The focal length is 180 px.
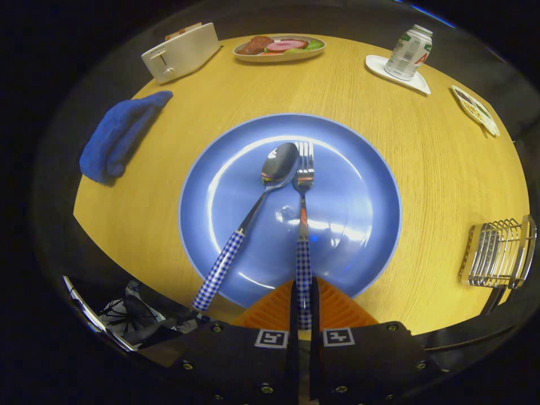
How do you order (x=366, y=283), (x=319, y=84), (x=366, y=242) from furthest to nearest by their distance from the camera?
(x=319, y=84), (x=366, y=242), (x=366, y=283)

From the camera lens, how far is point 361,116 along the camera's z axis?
19.4 cm

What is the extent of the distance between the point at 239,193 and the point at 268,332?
0.147 metres

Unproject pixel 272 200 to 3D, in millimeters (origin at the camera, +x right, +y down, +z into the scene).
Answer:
(2, -2, 180)

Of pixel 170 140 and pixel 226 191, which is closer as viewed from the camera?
pixel 226 191

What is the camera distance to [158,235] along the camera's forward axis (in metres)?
0.202

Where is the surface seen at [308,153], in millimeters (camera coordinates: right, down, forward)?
(37, -57, 177)

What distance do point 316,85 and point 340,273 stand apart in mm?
287

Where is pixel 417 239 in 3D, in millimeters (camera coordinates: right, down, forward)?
(158, 47, 150)

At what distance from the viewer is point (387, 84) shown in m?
0.204

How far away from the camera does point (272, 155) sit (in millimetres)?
166

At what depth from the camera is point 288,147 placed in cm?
16.6

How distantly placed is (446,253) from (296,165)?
21.7cm

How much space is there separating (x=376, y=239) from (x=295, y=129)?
0.152m

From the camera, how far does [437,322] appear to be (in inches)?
4.40

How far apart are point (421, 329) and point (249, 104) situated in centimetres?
42.2

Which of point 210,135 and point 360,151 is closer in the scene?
point 360,151

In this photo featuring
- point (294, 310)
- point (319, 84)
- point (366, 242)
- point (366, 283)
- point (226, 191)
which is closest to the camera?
point (294, 310)

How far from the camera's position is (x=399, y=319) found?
13.0 centimetres

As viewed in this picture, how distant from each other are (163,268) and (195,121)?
228 millimetres

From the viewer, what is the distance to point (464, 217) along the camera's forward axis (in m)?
0.138

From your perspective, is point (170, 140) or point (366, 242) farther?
point (170, 140)

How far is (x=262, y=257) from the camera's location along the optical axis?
169 mm
